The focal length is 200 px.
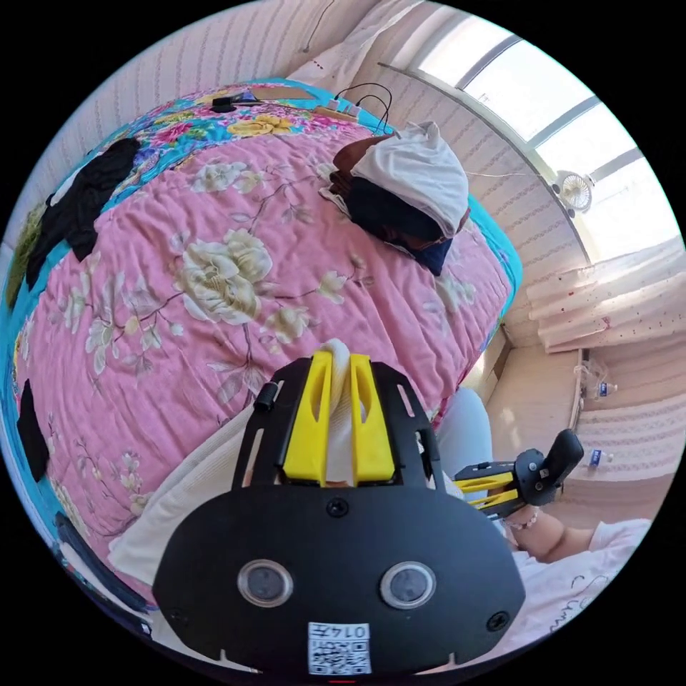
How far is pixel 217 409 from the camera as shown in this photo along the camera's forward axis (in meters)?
0.24

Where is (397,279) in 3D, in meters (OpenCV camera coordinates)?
(0.100, -0.139, 0.373)

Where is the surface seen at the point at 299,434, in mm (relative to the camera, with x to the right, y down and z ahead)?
(-18, 32, 72)

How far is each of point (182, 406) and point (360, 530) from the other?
0.31 meters

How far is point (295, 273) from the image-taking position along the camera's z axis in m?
0.31

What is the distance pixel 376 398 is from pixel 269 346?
0.758 ft

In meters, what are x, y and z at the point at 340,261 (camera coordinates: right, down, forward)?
(-0.011, -0.157, 0.338)

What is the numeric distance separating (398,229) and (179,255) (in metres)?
0.41

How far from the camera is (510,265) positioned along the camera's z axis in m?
0.58

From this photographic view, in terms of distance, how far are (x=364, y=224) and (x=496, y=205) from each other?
1.25 meters

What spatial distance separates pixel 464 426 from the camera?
389mm

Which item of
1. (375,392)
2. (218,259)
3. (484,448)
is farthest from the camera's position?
(484,448)

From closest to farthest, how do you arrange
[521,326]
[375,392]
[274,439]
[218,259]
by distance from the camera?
[274,439], [375,392], [218,259], [521,326]

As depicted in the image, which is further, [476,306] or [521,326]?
[521,326]

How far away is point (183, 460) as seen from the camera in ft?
0.66

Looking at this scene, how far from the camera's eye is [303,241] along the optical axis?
0.33m

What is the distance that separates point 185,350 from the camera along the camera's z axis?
24.7 cm

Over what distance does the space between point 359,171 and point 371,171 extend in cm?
2.6

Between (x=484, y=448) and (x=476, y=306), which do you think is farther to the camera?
(x=476, y=306)

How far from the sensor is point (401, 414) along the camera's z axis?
81 millimetres

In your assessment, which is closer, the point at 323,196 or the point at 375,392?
the point at 375,392

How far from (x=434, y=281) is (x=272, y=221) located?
360 mm

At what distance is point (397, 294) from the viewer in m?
0.36
